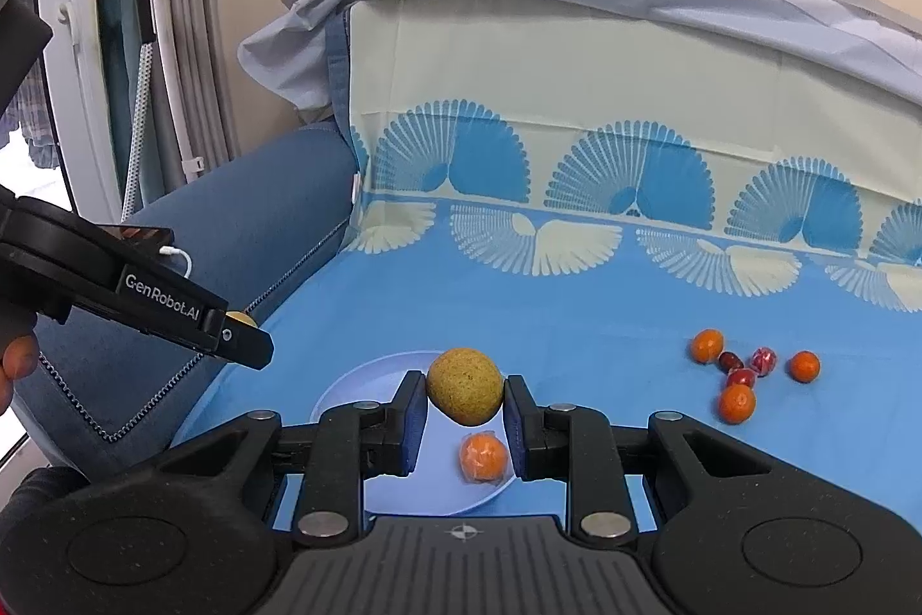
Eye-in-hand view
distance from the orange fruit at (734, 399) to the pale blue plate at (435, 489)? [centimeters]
29.2
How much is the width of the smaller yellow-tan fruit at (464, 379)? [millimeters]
24
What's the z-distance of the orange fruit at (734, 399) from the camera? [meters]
0.401
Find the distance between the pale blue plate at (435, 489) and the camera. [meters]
0.365
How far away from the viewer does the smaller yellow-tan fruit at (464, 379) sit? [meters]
0.136
